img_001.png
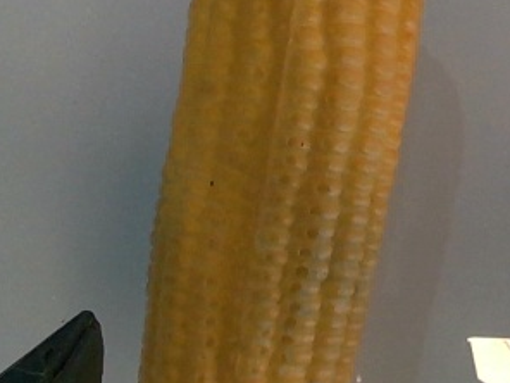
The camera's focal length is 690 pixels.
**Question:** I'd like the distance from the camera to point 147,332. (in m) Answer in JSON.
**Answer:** {"result_m": 0.150}

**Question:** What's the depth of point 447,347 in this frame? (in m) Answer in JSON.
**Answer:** {"result_m": 0.176}

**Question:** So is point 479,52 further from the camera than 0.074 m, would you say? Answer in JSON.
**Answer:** {"result": true}

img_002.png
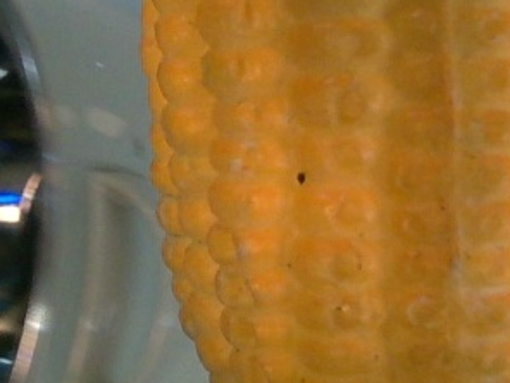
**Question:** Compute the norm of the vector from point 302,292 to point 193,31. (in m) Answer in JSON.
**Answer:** {"result_m": 0.026}

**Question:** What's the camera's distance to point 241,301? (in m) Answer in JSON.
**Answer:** {"result_m": 0.063}

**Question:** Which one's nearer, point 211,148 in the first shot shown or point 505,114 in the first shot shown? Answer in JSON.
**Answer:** {"result": "point 211,148 in the first shot shown"}

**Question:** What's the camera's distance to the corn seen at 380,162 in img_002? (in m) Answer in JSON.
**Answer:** {"result_m": 0.058}

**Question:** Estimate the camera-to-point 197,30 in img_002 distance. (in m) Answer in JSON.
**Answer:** {"result_m": 0.063}

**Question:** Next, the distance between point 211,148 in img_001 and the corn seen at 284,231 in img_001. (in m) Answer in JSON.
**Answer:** {"result_m": 0.023}

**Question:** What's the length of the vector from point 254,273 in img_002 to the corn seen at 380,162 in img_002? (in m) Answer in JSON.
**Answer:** {"result_m": 0.015}

